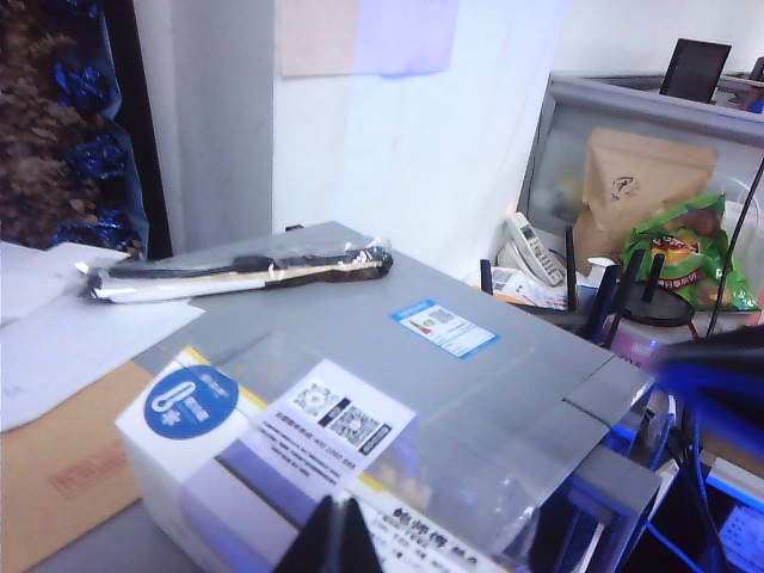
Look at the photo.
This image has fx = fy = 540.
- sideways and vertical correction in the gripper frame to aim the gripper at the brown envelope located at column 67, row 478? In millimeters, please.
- The gripper should go 125 mm to the left and 98 mm down.
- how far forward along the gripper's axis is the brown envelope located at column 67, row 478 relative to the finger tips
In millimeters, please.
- Approx. 92 mm.
